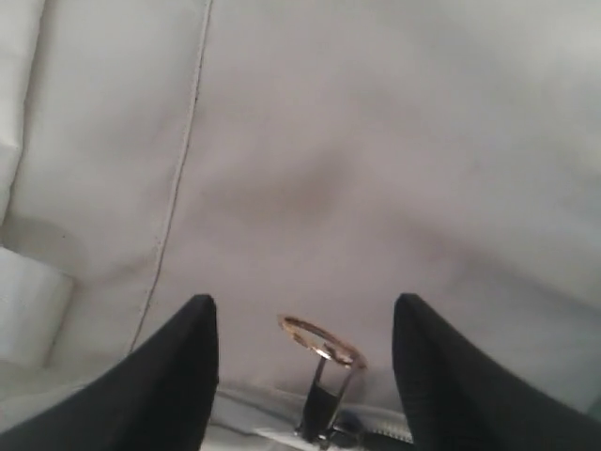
Depth estimate for the spot at (423, 165), please.
A) 21.0 cm
B) 35.6 cm
=> A
How far off is the spot at (410, 287) from whoever took this picture?
A) 91.7 cm
B) 55.3 cm
C) 33.3 cm
D) 20.1 cm
=> D
From the camera's viewpoint, is the spot at (38, 330) closer in than the spot at (162, 16)?
A) Yes
B) No
=> A
How far away from the viewer does the spot at (181, 208) sit?
A) 20.6 cm
B) 84.1 cm
C) 170.0 cm
D) 41.6 cm
=> A
Could you estimate how far the spot at (521, 304) is from the camera?
A) 20.1 cm
B) 30.0 cm
=> A
